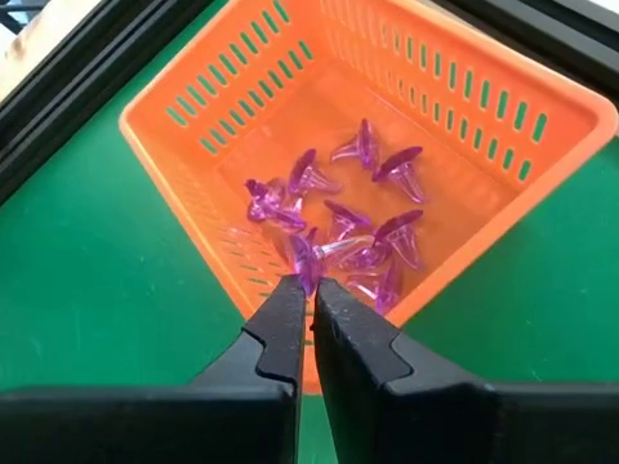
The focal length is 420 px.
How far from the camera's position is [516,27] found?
18.3 centimetres

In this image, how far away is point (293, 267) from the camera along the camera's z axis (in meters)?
0.188

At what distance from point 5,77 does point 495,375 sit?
1.466 feet

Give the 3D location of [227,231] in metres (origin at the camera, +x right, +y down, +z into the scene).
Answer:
(-0.035, 0.000, 0.176)

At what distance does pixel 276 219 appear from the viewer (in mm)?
199

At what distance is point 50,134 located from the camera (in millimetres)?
282

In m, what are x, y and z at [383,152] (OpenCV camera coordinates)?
(0.033, -0.036, 0.192)

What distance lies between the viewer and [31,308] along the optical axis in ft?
0.820

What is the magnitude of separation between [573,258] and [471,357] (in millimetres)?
51

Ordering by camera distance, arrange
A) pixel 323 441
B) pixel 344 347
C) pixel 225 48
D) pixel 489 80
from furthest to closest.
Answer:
pixel 225 48 > pixel 323 441 > pixel 489 80 > pixel 344 347

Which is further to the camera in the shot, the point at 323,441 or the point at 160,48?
the point at 160,48

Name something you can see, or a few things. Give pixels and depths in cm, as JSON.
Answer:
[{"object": "orange basket", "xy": [511, 116], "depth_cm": 14.3}]

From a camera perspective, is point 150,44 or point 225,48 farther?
point 150,44

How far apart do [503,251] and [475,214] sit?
0.69 inches

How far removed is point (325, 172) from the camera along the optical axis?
200 mm

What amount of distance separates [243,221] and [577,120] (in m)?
0.137

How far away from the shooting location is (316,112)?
0.214 metres

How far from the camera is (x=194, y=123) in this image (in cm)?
20.6
